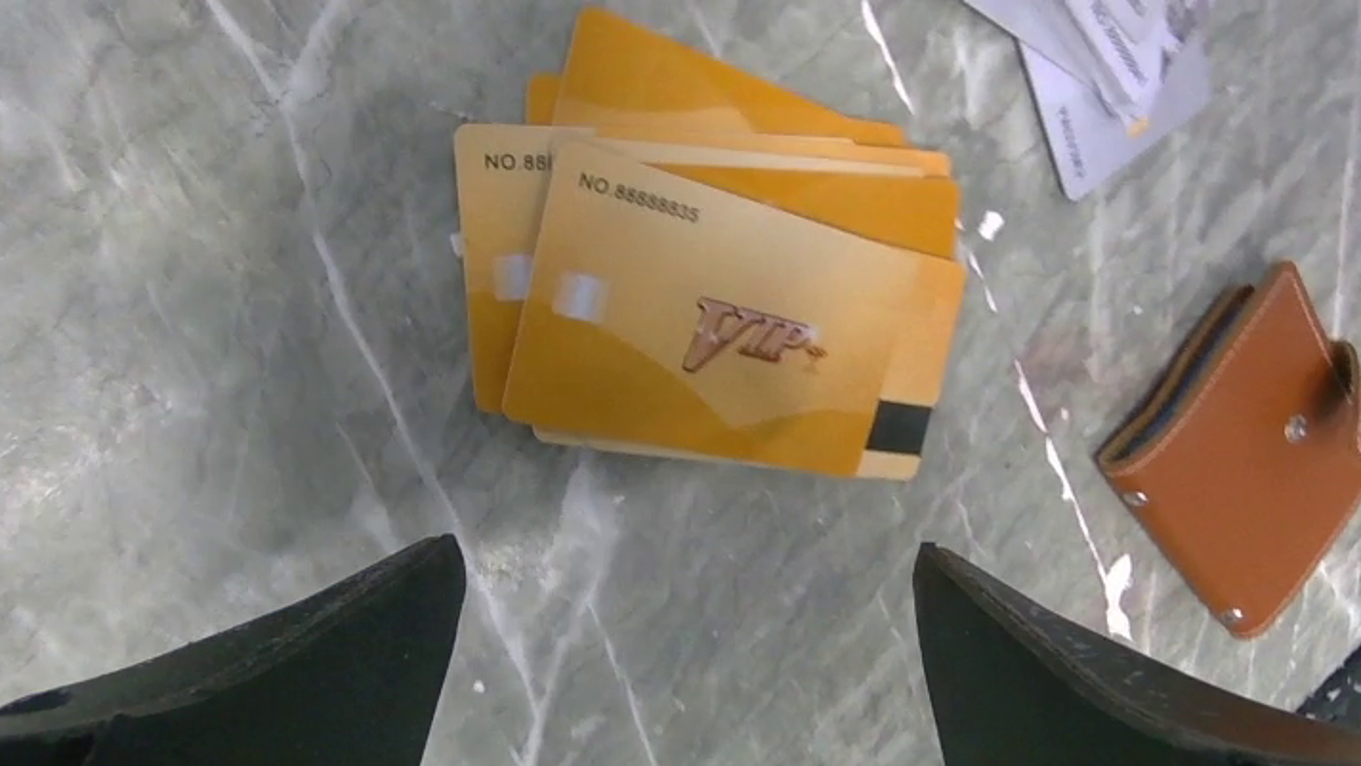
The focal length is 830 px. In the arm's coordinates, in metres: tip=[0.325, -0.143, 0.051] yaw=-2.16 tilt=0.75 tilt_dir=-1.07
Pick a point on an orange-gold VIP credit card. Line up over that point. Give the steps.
Orange-gold VIP credit card: pixel (701, 348)
Going straight down, the gripper lands at: (622, 501)
Offset right in the picture ≈ 0.015 m
Offset up in the picture ≈ 0.034 m
Picture right, in the arm's axes = (cos(yaw), sin(yaw)) = (cos(-2.16), sin(-2.16)) = (-0.556, -0.831)
Picture up, in the arm's axes = (-sin(yaw), cos(yaw)) = (0.831, -0.556)
Move = offset right * picture right + offset up * picture up = 0.015 * (-0.556, -0.831) + 0.034 * (0.831, -0.556) = (0.020, -0.031) m
Target = tip + move = (0.325, -0.143) + (0.020, -0.031) = (0.345, -0.174) m
Distance to move = sqrt(0.020^2 + (-0.031)^2) = 0.037 m
Lined up before moving (within 0.02 m)? 0.037 >= 0.02, so no
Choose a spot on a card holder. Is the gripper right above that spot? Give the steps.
Card holder: pixel (1241, 457)
Going straight down, the gripper lands at: (622, 501)
Offset right in the picture ≈ 0.190 m
Offset up in the picture ≈ -0.003 m
Picture right, in the arm's axes = (cos(yaw), sin(yaw)) = (cos(-2.16), sin(-2.16)) = (-0.556, -0.831)
Picture up, in the arm's axes = (-sin(yaw), cos(yaw)) = (0.831, -0.556)
Move = offset right * picture right + offset up * picture up = 0.190 * (-0.556, -0.831) + (-0.003) * (0.831, -0.556) = (-0.108, -0.156) m
Target = tip + move = (0.325, -0.143) + (-0.108, -0.156) = (0.217, -0.299) m
Distance to move = sqrt((-0.108)^2 + (-0.156)^2) = 0.190 m
Lined up (within 0.02 m)? 0.190 >= 0.02, so no
